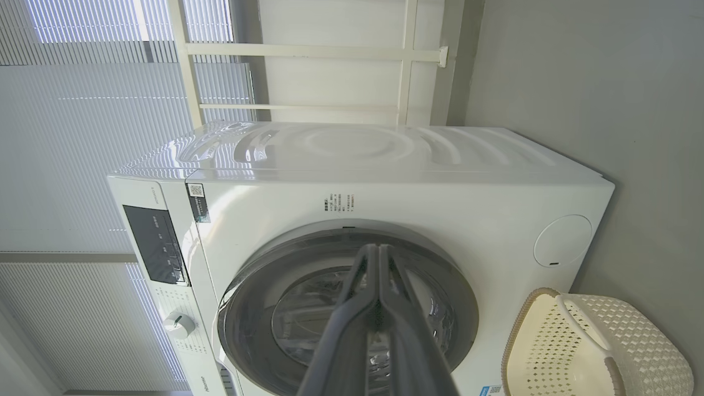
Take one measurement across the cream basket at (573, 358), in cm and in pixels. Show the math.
Actual size ≈ 29.2 cm
Edge pixels: (503, 358), (685, 358)
Size in the image = 685 − 503 = 182 px
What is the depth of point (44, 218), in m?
1.250
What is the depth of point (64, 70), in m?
1.033
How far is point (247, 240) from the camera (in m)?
0.471
